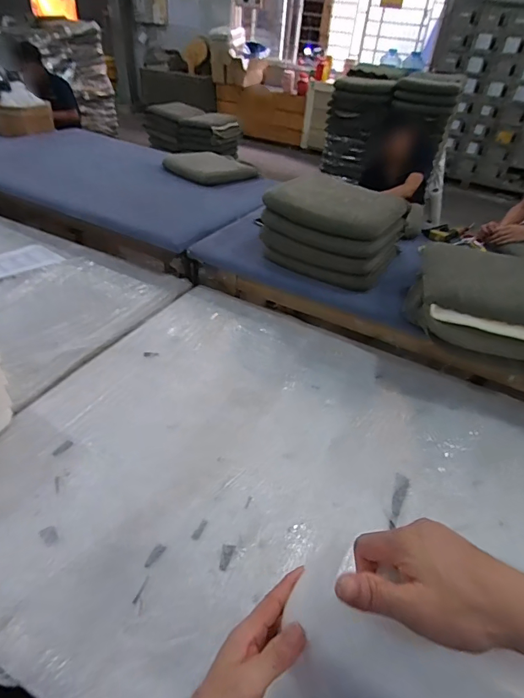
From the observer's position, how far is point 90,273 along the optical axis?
1.62 meters

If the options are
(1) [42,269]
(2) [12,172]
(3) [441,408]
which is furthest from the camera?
(2) [12,172]

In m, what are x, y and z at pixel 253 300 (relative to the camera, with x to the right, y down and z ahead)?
(-0.034, -0.197, 1.668)

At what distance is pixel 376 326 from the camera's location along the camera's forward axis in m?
1.57

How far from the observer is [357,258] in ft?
4.72

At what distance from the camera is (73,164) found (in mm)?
2378

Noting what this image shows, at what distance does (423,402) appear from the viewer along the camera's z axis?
1.25 metres

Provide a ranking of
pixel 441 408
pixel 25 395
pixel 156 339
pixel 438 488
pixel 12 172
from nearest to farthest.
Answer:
pixel 438 488, pixel 25 395, pixel 441 408, pixel 156 339, pixel 12 172

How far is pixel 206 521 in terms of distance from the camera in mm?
898

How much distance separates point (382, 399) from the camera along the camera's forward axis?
4.091 feet

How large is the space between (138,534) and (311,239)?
1084 mm

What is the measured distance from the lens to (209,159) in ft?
7.33

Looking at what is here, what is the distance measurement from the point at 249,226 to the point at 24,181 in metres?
1.42

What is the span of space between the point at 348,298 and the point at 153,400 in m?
0.82

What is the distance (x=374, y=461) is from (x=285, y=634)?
0.72 m

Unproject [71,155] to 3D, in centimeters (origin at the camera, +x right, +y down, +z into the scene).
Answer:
(-112.7, -114.3, 244.3)

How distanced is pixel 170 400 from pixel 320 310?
731 millimetres

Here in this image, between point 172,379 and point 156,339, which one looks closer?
point 172,379

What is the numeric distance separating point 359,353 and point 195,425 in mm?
632

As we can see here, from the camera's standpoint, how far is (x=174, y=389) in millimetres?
1194

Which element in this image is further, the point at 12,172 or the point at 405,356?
the point at 12,172

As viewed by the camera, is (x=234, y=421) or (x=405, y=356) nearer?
(x=234, y=421)

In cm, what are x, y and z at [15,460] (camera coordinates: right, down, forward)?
(-57.1, 25.8, 95.8)
